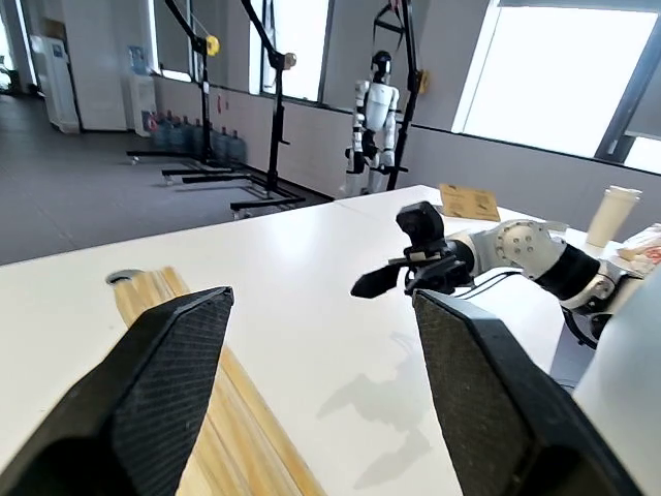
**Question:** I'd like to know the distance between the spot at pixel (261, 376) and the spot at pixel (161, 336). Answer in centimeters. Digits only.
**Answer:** 33.4

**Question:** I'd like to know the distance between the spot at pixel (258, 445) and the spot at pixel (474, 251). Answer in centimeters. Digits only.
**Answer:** 31.9

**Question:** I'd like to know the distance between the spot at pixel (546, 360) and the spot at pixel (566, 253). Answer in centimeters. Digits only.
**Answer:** 18.8

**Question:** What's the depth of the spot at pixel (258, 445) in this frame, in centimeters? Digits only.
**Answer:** 30.3

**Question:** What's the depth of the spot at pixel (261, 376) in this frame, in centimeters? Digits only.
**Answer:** 37.5

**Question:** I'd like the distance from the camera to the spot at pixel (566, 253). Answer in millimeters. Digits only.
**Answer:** 369

